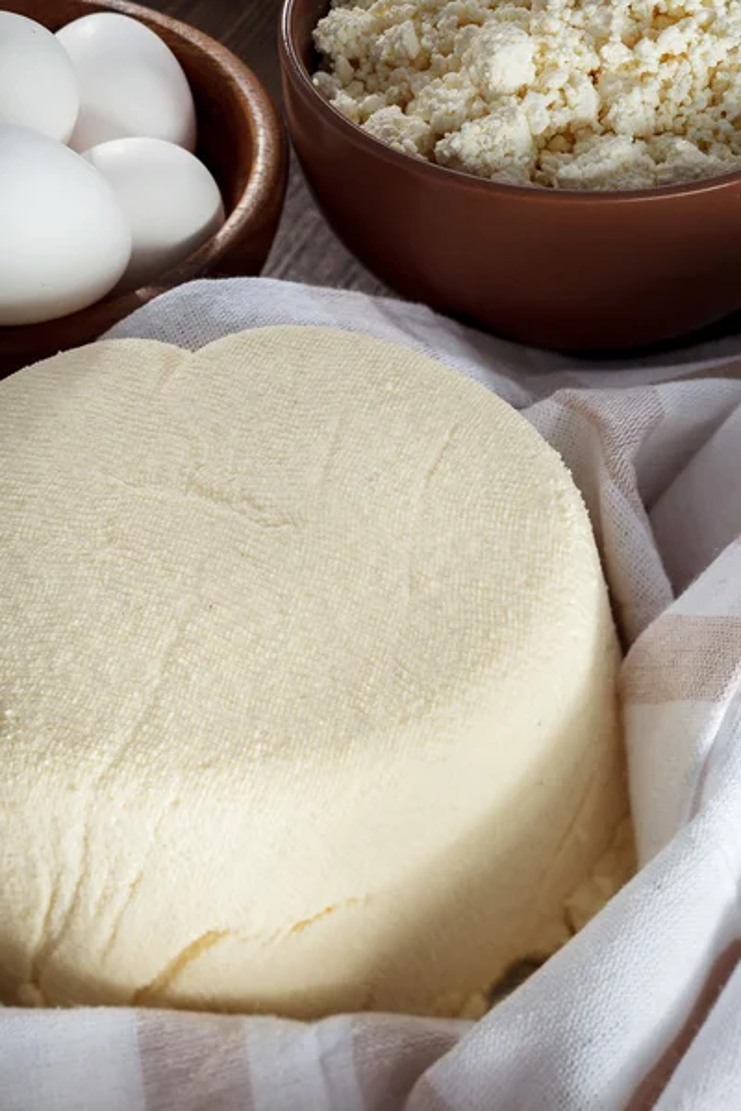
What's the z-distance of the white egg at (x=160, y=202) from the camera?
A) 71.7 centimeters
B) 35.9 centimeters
A) 71.7 centimeters
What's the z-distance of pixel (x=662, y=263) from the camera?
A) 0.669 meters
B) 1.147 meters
A) 0.669 meters
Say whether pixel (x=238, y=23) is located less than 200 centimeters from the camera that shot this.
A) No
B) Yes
B) Yes
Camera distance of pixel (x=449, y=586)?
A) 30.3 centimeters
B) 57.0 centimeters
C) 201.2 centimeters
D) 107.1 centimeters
B) 57.0 centimeters
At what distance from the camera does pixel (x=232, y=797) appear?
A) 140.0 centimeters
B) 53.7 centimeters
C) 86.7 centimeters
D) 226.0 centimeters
B) 53.7 centimeters
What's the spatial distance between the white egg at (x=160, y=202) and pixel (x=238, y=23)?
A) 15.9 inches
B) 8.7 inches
B) 8.7 inches
